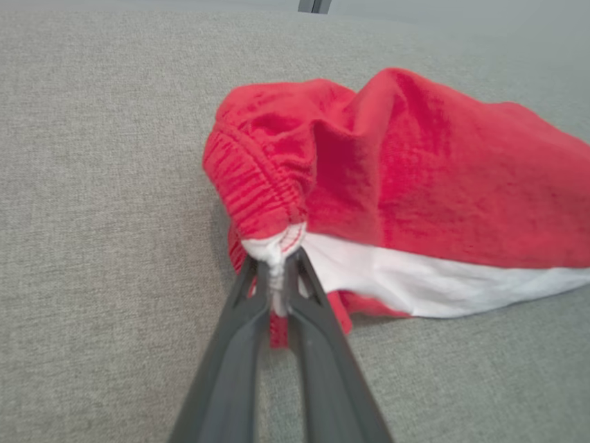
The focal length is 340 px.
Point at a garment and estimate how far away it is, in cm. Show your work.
Position in the image: (456, 211)
Opposite edges: (435, 83), (463, 315)
Size in pixels = sqrt((463 - 435)**2 + (315 - 83)**2) = 234 px
True size ~ 11.1 cm
Depth = focal length * true size / size in pixels = 340 * 11.1 / 234 = 16.1 cm
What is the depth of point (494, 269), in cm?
16.2
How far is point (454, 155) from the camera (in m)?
0.141
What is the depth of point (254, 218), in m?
0.095
